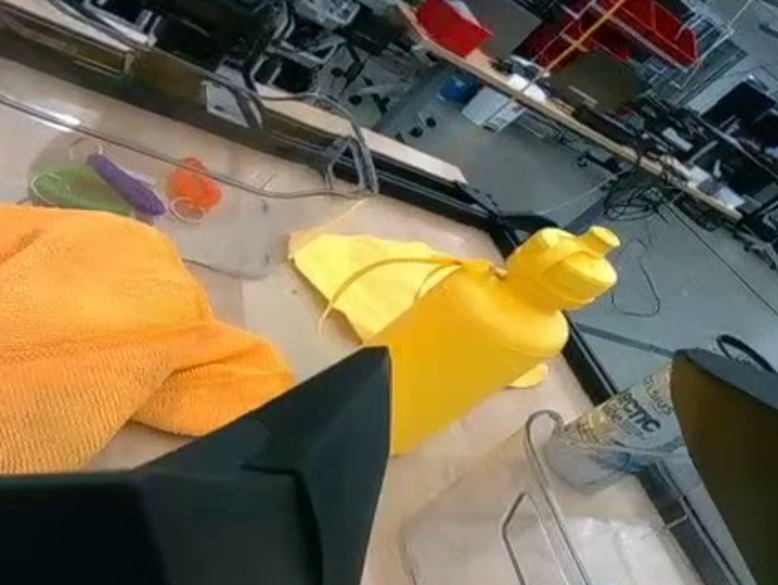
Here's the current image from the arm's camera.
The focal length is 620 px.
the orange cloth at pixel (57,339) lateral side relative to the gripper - Left.
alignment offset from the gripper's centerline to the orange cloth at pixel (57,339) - Left 0.19 m; down 0.06 m.
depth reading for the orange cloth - 0.27 m.
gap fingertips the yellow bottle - 0.21 m.
